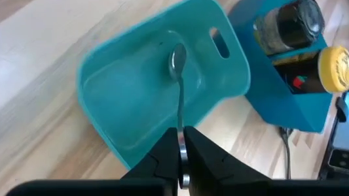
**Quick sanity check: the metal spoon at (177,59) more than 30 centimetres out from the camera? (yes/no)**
no

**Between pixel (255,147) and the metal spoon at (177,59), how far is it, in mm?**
They're about 187 millimetres apart.

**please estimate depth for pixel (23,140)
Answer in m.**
0.154 metres, roughly.

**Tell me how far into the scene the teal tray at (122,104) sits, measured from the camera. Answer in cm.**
The depth is 19.8 centimetres.

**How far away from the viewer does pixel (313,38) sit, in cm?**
The camera is 20.0 centimetres from pixel (313,38).

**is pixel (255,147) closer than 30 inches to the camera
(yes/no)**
yes

